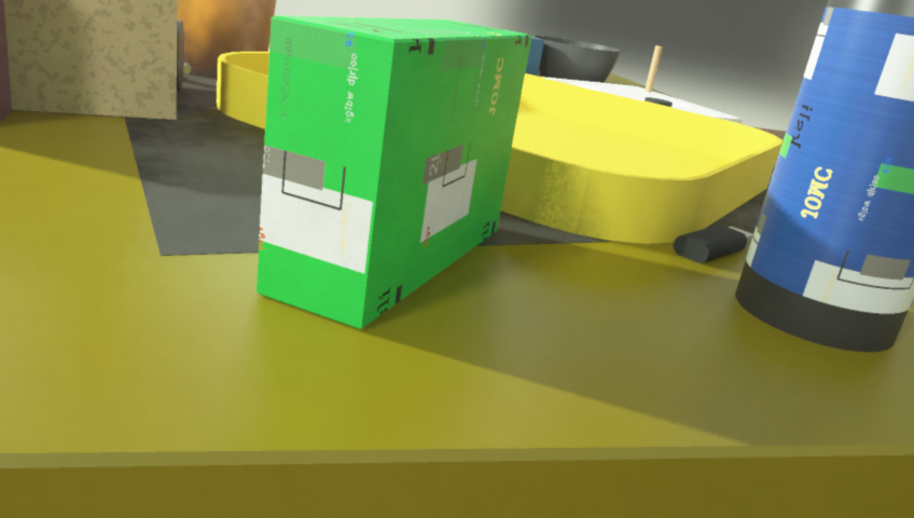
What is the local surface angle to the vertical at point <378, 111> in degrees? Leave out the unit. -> 0
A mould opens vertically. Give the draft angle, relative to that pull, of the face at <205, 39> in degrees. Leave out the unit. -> 6
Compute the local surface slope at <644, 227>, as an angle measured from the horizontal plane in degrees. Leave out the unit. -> 90
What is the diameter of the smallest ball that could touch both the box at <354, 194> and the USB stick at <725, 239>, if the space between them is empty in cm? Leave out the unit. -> 7.9
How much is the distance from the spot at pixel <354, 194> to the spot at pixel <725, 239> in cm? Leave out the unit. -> 19.2
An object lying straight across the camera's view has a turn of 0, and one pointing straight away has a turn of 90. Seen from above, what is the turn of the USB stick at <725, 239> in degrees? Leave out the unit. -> 44
